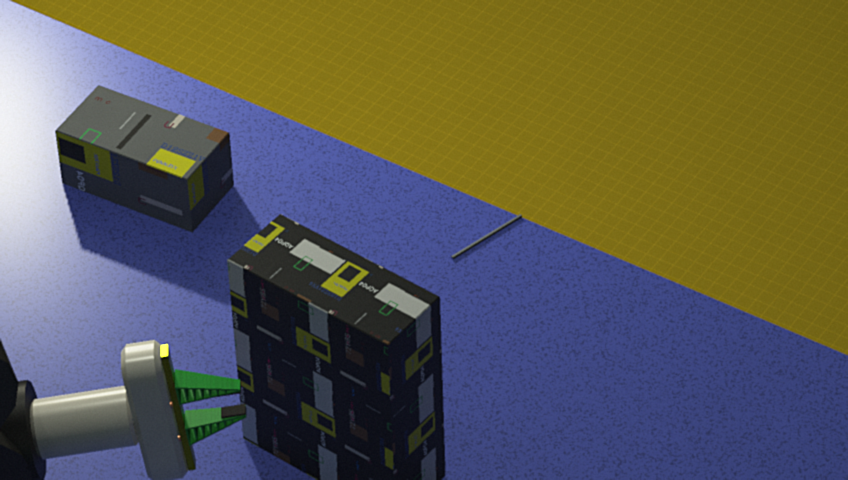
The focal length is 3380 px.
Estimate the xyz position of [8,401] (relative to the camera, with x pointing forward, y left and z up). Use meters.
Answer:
(2.463, 0.303, -0.118)

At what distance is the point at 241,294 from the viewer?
8.762ft

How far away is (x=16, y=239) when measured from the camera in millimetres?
2979

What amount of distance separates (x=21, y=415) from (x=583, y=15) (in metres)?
1.988

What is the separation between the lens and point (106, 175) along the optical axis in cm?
298.9

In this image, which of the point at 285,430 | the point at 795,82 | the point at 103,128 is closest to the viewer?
the point at 285,430

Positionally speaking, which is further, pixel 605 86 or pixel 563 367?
pixel 605 86

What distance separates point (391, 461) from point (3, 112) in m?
0.633

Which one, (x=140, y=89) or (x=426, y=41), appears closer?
(x=140, y=89)

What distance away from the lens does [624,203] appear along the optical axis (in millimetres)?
4207

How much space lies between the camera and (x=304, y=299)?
2.619m

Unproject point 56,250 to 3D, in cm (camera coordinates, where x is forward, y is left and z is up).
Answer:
(296.7, 32.3, -0.9)

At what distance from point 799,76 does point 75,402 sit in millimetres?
1936

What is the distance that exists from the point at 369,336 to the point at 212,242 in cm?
41.2

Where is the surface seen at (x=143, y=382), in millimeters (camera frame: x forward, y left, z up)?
(2595, 216, -110)

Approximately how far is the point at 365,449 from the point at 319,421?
47 millimetres

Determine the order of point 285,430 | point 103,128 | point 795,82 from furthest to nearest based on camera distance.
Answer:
point 795,82 > point 103,128 > point 285,430

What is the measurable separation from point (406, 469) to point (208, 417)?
170 mm

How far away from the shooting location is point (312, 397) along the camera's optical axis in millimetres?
2692

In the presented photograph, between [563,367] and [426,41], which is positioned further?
[426,41]

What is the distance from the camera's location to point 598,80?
4.378 meters

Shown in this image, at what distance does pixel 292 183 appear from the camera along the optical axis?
9.917 ft

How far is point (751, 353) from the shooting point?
2.854 meters
